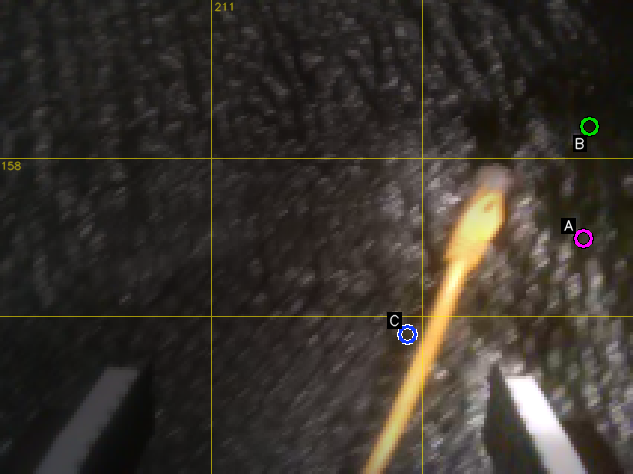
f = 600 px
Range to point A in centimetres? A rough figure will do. 23 cm
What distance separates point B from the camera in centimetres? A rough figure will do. 23 cm
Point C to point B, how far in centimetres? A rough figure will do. 11 cm
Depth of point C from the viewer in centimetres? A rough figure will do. 23 cm
